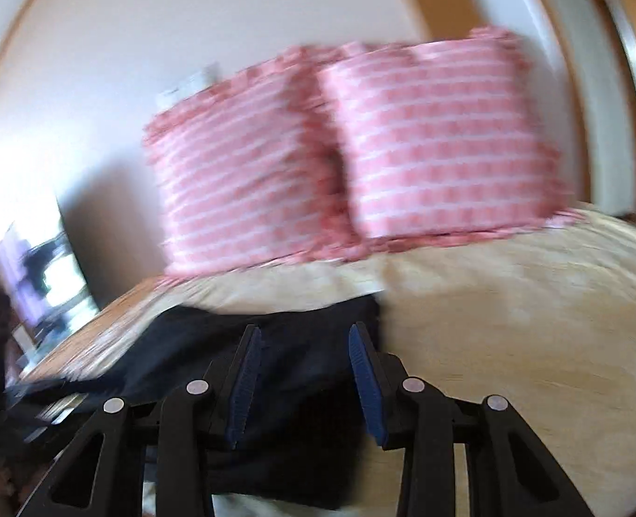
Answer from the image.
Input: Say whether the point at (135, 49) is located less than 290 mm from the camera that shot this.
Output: No
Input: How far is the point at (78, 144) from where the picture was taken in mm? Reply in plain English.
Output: It's 750 mm away.
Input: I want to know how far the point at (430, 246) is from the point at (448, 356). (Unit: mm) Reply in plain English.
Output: Estimated: 254 mm.
